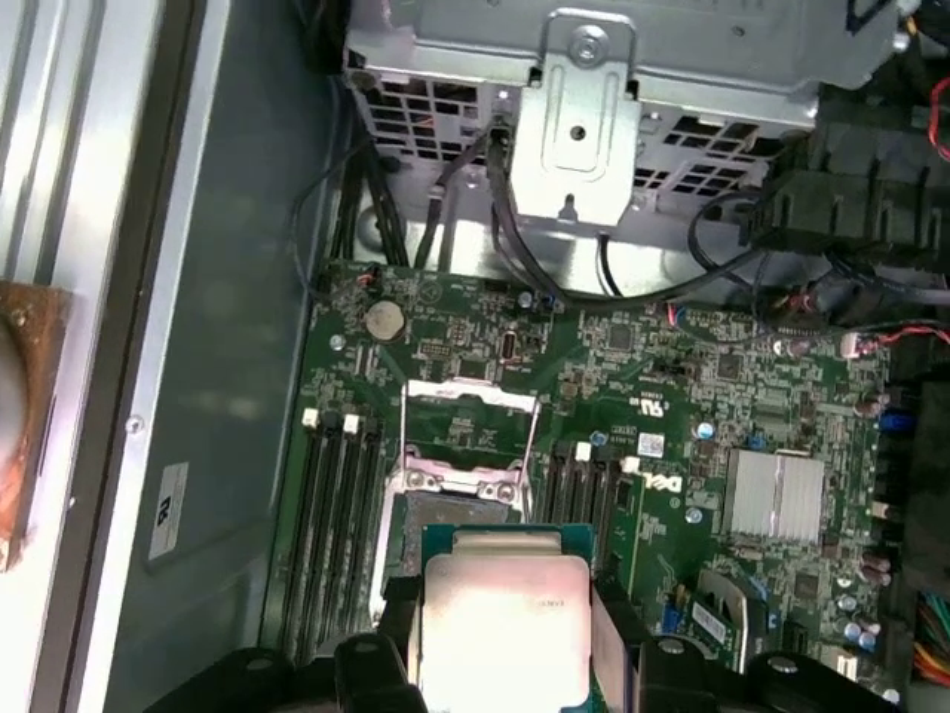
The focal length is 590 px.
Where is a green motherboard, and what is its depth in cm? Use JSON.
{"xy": [717, 464], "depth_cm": 30.2}
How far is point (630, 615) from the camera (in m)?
0.127
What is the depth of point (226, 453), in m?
0.231
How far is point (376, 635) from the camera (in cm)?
11.4
